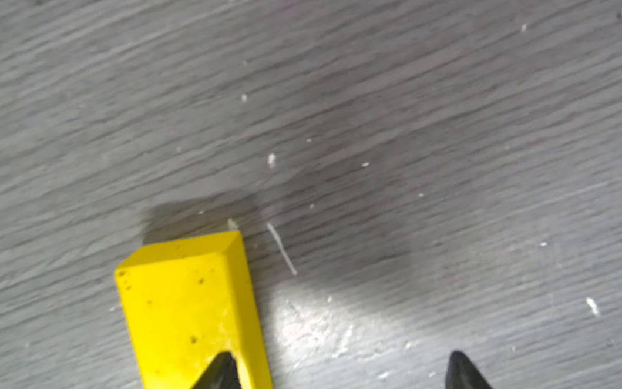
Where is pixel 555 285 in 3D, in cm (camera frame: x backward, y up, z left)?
(-11.1, -2.4, -7.1)

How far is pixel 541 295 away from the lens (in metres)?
0.112

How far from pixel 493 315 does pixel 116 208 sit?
0.113 meters

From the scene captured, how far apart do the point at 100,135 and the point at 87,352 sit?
64 millimetres

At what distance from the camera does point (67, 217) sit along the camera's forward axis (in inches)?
4.83

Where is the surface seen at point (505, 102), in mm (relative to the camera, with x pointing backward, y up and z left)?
(-98, 23, -52)

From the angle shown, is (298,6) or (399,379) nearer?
(298,6)

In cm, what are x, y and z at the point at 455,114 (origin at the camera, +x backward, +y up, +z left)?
(-10.1, 2.0, -3.9)

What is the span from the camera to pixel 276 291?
12.1 centimetres

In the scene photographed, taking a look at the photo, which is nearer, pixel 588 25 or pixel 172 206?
pixel 588 25

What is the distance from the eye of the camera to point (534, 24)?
92mm

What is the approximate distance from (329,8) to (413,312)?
83 mm

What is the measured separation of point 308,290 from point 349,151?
41mm

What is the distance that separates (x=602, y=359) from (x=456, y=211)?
6.2 cm

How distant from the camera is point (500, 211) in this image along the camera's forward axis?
10.7cm

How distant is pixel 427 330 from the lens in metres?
0.119

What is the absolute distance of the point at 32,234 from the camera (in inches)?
4.94

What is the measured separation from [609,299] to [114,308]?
0.145 metres

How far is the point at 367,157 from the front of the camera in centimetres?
10.7

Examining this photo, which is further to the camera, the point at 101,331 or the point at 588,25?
the point at 101,331

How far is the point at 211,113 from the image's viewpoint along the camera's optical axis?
0.358ft
